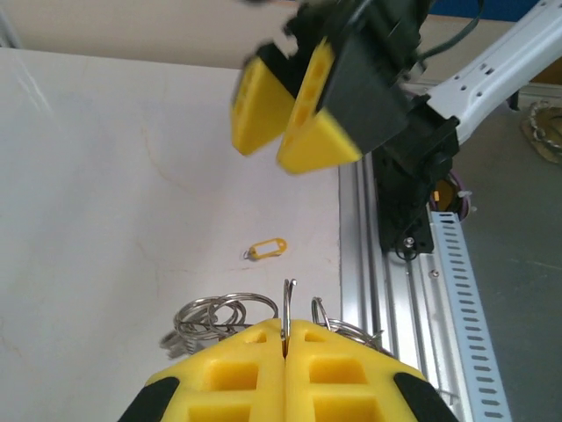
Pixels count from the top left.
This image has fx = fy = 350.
In this photo, does the point at (249, 259) lie less than 0.22 m from the point the shot was taken from? -> No
Looking at this photo, what's the depth of the point at (257, 342) (m)? -> 0.079 m
the depth at the point at (124, 87) (m)? -> 0.636 m
